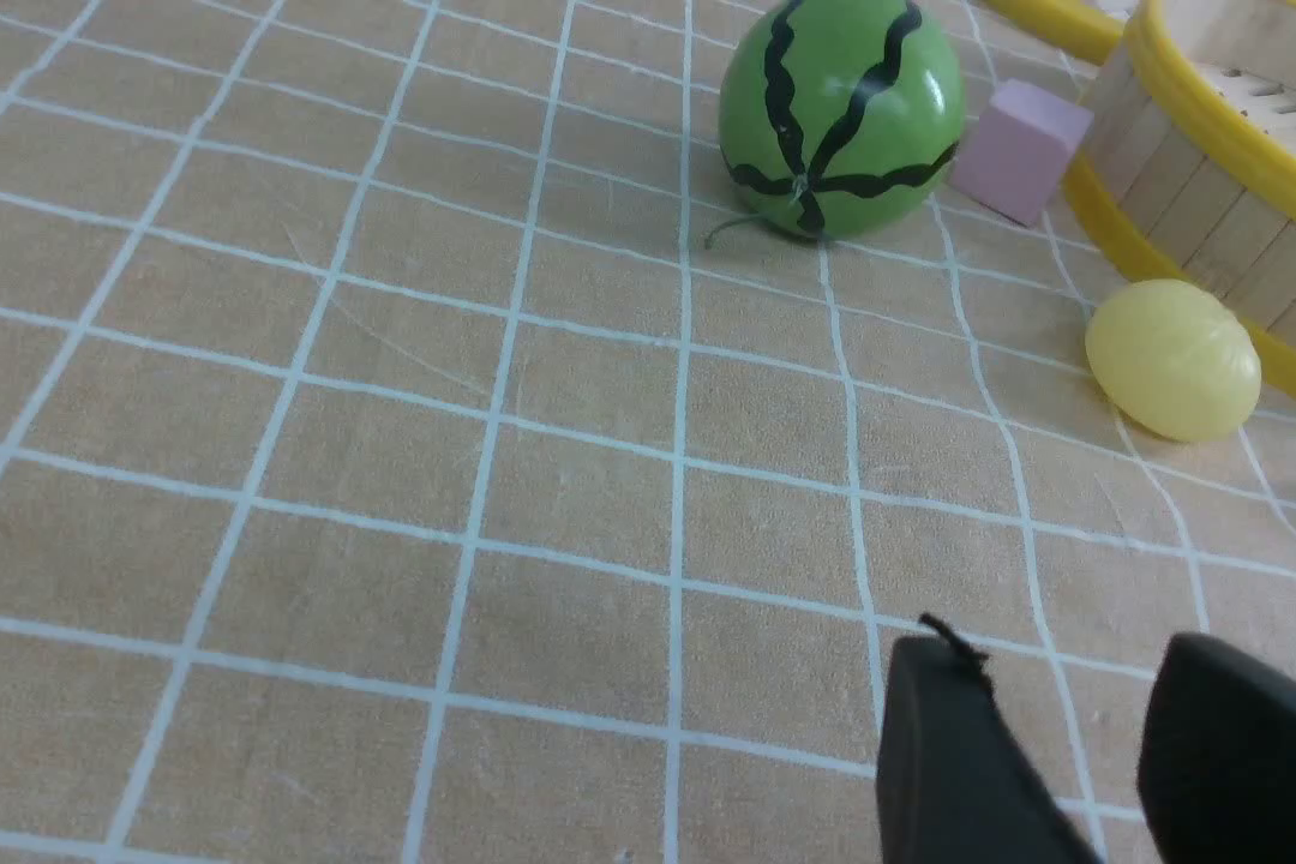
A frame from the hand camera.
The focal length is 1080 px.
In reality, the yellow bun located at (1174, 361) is 55 mm wide.
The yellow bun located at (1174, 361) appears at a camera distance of 326 mm.
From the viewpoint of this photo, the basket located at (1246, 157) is 360 mm away.
